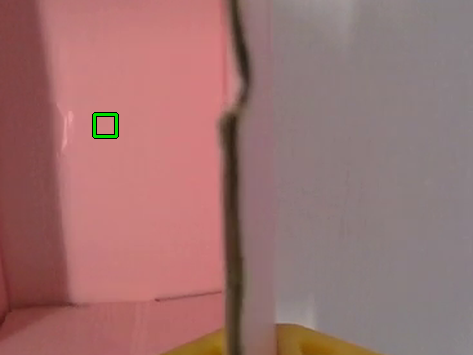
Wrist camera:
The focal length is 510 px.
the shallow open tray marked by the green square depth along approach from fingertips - 12.2 centimeters
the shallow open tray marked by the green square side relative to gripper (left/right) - left
